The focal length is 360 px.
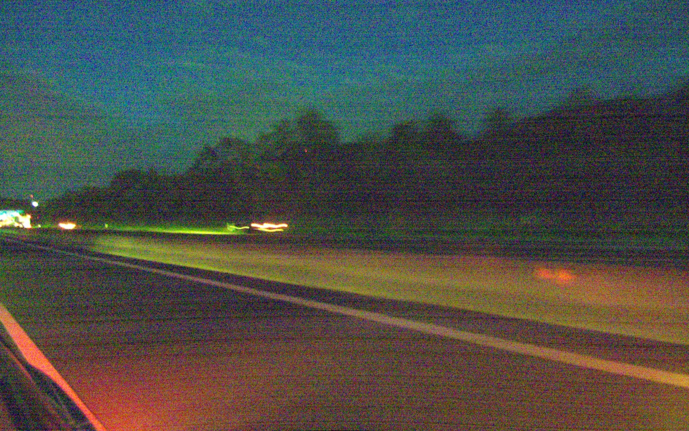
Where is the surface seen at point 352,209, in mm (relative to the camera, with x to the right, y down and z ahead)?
(1489, -572, 40100)

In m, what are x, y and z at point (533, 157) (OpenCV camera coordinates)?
(18.08, -5.12, 33.37)

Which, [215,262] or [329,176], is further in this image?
[329,176]

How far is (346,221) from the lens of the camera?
3824 cm

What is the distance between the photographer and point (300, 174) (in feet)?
169

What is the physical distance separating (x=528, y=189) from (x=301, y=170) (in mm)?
31510

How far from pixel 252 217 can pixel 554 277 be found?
152 feet

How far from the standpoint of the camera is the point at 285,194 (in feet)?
158

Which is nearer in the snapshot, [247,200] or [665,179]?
[665,179]

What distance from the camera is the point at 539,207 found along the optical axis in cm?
2629

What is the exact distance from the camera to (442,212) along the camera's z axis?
1253 inches

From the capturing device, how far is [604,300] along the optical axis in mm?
1643

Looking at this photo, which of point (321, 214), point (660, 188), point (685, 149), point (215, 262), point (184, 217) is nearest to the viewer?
point (215, 262)

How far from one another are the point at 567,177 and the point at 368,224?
56.7 feet

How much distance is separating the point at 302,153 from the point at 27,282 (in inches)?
1792

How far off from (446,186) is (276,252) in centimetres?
2852

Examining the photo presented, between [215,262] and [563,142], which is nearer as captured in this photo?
[215,262]

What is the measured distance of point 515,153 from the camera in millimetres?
35476

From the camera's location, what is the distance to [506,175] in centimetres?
3259

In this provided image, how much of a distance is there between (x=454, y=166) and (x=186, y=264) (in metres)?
32.4

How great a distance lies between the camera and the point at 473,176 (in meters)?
34.9

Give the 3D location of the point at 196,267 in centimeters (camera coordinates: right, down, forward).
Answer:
(-452, 162, 1132)

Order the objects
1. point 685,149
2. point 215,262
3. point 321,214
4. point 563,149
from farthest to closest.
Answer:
1. point 321,214
2. point 563,149
3. point 685,149
4. point 215,262
